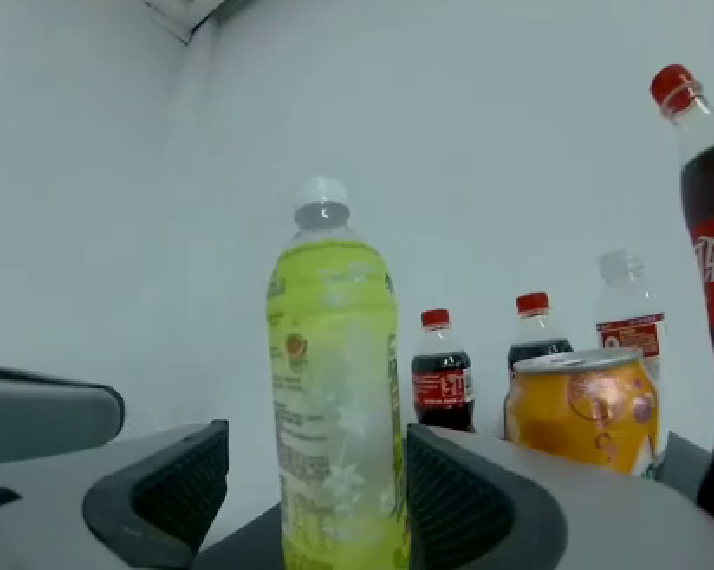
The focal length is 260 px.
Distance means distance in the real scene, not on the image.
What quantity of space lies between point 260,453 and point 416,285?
0.452 m

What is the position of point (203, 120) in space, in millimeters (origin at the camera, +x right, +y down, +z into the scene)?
(-481, -554, 686)

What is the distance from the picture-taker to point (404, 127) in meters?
0.471

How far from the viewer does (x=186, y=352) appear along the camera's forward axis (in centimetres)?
54.3

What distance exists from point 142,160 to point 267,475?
95.7 centimetres

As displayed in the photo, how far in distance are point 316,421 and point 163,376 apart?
68.9 centimetres

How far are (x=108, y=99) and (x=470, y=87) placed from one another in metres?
1.016

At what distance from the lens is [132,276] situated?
544 millimetres

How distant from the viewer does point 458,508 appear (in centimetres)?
5.5

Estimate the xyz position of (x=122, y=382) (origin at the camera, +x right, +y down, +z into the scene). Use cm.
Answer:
(-57.0, 24.2, 46.0)

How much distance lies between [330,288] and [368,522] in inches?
3.95

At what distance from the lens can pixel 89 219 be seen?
1.475 feet

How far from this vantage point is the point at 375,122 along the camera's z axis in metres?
0.494

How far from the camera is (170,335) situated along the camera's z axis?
22.22 inches

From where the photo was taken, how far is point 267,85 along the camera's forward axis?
2.054ft

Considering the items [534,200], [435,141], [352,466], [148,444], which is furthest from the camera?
[435,141]

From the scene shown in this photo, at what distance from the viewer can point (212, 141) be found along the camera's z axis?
65.0 centimetres

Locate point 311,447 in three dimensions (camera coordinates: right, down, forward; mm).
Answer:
(-17, 68, 97)

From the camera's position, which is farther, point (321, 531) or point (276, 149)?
point (276, 149)

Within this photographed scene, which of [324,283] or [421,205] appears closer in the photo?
[324,283]

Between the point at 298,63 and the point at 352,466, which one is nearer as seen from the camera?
the point at 352,466

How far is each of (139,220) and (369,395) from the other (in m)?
0.826

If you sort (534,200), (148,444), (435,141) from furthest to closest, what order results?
1. (435,141)
2. (534,200)
3. (148,444)
